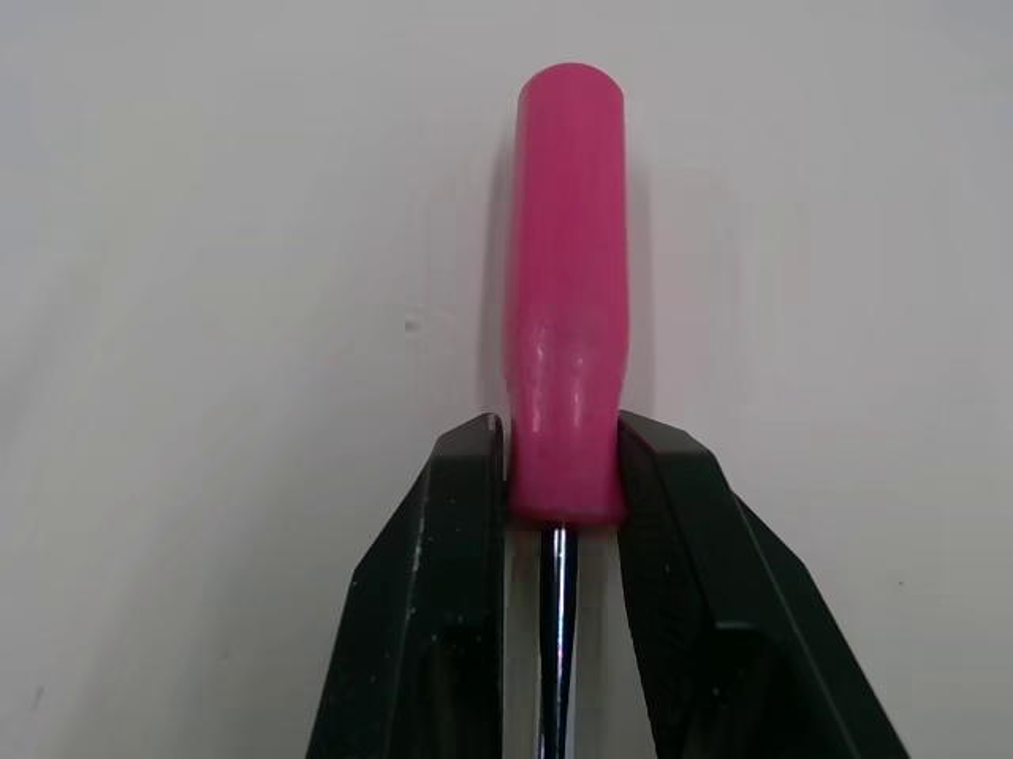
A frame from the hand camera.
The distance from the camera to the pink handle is 3.7 inches.
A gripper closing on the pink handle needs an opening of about 0.7 inches.
